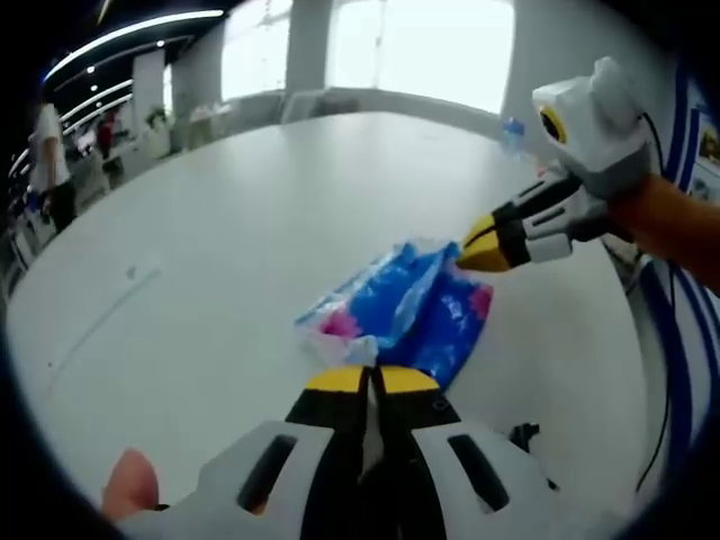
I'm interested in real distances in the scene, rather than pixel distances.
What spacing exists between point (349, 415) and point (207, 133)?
297.1cm

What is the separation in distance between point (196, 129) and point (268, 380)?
9.487 feet

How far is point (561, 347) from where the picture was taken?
16.0cm

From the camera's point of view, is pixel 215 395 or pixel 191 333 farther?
pixel 191 333

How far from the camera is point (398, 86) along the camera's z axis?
1700mm

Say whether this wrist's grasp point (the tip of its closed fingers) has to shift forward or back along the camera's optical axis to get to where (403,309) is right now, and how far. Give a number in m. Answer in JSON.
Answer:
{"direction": "forward", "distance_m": 0.021}

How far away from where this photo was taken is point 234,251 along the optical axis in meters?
0.221

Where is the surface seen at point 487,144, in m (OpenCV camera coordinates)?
(0.584, -0.592, 0.970)

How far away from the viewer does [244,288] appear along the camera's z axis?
0.186m

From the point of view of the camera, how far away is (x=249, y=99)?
160.1cm

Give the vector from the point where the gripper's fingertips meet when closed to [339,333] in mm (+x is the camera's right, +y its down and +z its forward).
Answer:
(-16, -8, 17)

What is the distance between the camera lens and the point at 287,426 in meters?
0.060

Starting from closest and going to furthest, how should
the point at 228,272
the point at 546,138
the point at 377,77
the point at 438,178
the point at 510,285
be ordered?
the point at 228,272
the point at 510,285
the point at 438,178
the point at 546,138
the point at 377,77

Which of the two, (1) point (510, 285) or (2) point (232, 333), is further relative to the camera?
(1) point (510, 285)

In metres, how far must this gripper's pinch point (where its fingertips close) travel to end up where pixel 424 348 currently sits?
0.039

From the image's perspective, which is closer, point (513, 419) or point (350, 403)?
point (350, 403)

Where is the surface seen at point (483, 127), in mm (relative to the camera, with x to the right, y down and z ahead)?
(924, -1111, 1553)

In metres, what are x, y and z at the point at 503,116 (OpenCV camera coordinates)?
(1.053, -1.163, 1.395)

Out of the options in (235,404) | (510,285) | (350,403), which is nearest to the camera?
(350,403)

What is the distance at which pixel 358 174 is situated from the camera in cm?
39.8

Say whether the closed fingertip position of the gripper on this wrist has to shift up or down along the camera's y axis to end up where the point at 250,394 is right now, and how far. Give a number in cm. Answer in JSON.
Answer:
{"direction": "down", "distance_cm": 3.2}

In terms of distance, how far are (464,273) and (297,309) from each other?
15.8 centimetres

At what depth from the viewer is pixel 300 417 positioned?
67 mm

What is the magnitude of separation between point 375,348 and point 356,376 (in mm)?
23

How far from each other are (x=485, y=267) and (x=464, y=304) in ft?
0.117

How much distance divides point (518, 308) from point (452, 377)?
0.360 ft

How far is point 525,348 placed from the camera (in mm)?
162
